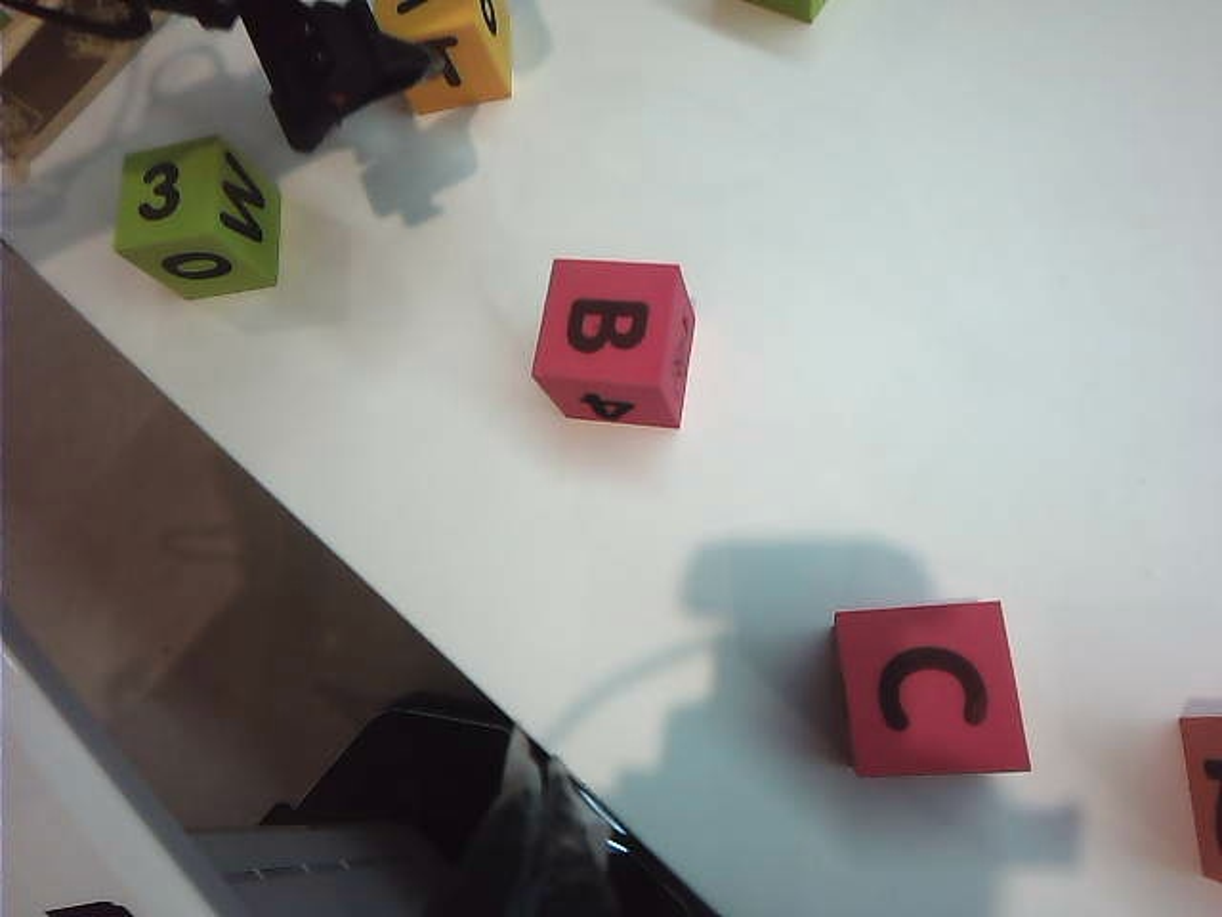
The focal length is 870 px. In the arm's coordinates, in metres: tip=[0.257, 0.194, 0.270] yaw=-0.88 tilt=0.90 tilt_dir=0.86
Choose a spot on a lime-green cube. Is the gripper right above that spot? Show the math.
Lime-green cube: at (197, 224)
Going straight down, the gripper lands at: (733, 772)
Gap right in the picture ≈ -0.225 m
Gap up in the picture ≈ 0.220 m
Picture right, in the arm's axes = (cos(yaw), sin(yaw)) = (cos(-0.88), sin(-0.88)) = (0.637, -0.771)
Picture up, in the arm's axes = (-sin(yaw), cos(yaw)) = (0.771, 0.637)
Move = gap right × picture right + gap up × picture up = -0.225 × (0.637, -0.771) + 0.220 × (0.771, 0.637) = (0.026, 0.314) m
Target = tip + move = (0.257, 0.194) + (0.026, 0.314) = (0.283, 0.508) m
Length of the move = √(0.026² + 0.314²) = 0.315 m
Lined up (within 0.02 m)? 0.315 ≥ 0.02, so no
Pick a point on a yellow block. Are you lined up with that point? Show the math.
Yellow block: at (482, 81)
Going straight down, the gripper lands at: (733, 772)
Gap right in the picture ≈ -0.112 m
Gap up in the picture ≈ 0.308 m
Picture right, in the arm's axes = (cos(yaw), sin(yaw)) = (cos(-0.88), sin(-0.88)) = (0.637, -0.771)
Picture up, in the arm's axes = (-sin(yaw), cos(yaw)) = (0.771, 0.637)
Move = gap right × picture right + gap up × picture up = -0.112 × (0.637, -0.771) + 0.308 × (0.771, 0.637) = (0.166, 0.283) m
Target = tip + move = (0.257, 0.194) + (0.166, 0.283) = (0.423, 0.477) m
Length of the move = √(0.166² + 0.283²) = 0.328 m
Lined up (within 0.02 m)? 0.328 ≥ 0.02, so no
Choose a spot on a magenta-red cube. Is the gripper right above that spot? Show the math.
Magenta-red cube: at (613, 352)
Going straight down, the gripper lands at: (733, 772)
Gap right in the picture ≈ -0.037 m
Gap up in the picture ≈ 0.146 m
Picture right, in the arm's axes = (cos(yaw), sin(yaw)) = (cos(-0.88), sin(-0.88)) = (0.637, -0.771)
Picture up, in the arm's axes = (-sin(yaw), cos(yaw)) = (0.771, 0.637)
Move = gap right × picture right + gap up × picture up = -0.037 × (0.637, -0.771) + 0.146 × (0.771, 0.637) = (0.089, 0.122) m
Target = tip + move = (0.257, 0.194) + (0.089, 0.122) = (0.346, 0.316) m
Length of the move = √(0.089² + 0.122²) = 0.151 m
Lined up (within 0.02 m)? 0.151 ≥ 0.02, so no
